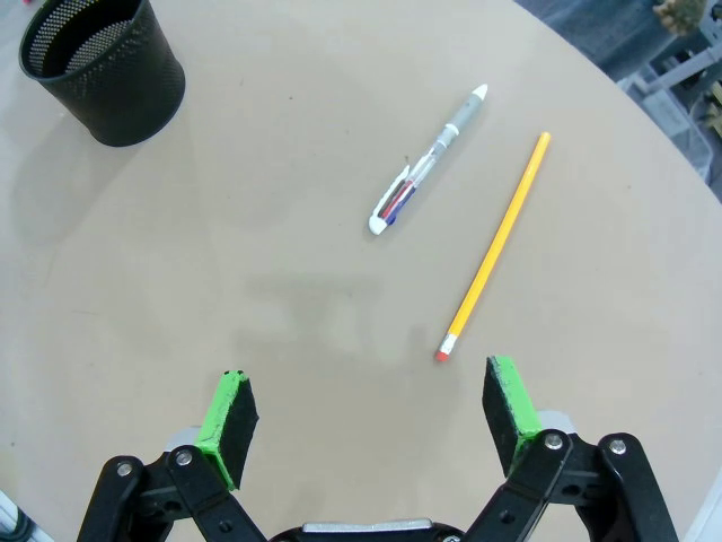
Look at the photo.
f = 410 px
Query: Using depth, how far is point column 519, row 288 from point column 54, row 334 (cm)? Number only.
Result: 31.8
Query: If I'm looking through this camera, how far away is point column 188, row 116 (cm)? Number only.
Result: 24.3
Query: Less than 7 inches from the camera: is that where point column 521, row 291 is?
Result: no
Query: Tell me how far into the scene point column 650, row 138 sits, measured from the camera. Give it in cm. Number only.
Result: 30.0
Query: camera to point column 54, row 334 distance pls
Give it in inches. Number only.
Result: 8.6
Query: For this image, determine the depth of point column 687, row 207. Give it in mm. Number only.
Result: 302
